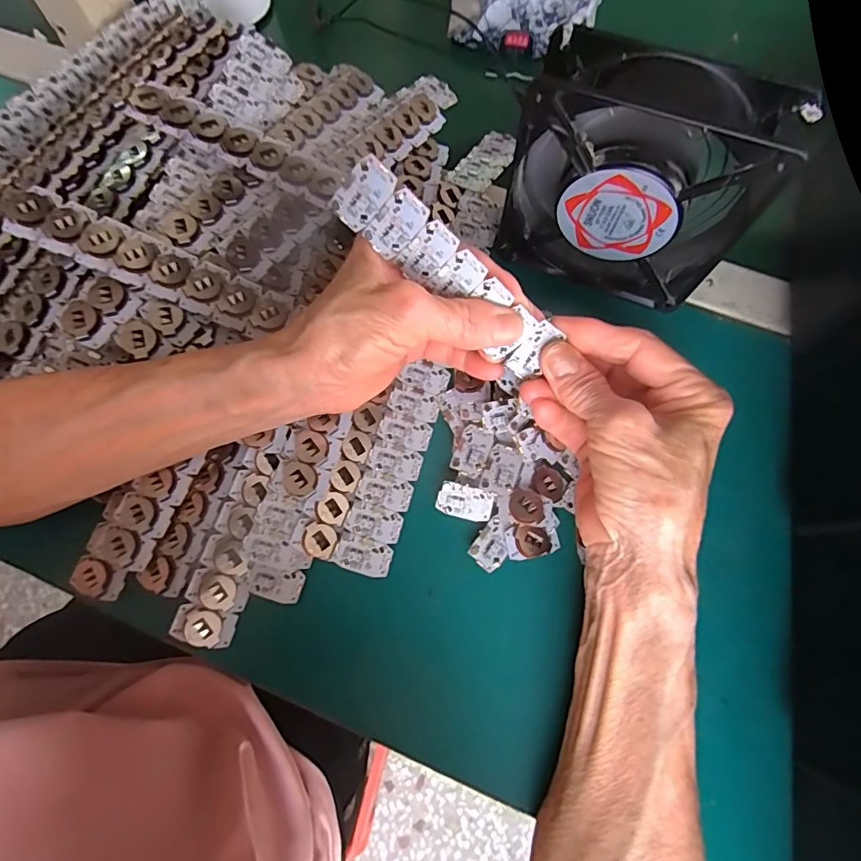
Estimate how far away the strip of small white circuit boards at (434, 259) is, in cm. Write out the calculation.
Edges: (349, 177), (541, 368)
True span ~ 12.6 cm
Apparent span = sqrt((541 - 349)**2 + (368 - 177)**2) = 271 px
Focal length ~ 470 px
Distance = focal length * true span / apparent span = 470 * 12.6 / 271 = 21.9 cm
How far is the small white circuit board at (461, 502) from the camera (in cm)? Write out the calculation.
Edges: (437, 495), (492, 509)
True span ~ 3.2 cm
Apparent span = sqrt((492 - 437)**2 + (509 - 495)**2) = 57 px
Distance = focal length * true span / apparent span = 470 * 3.2 / 57 = 26.4 cm
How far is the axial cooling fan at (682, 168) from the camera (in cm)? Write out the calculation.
Edges: (523, 98), (791, 179)
True span ~ 15.4 cm
Apparent span = sqrt((791 - 523)**2 + (179 - 98)**2) = 280 px
Distance = focal length * true span / apparent span = 470 * 15.4 / 280 = 25.9 cm
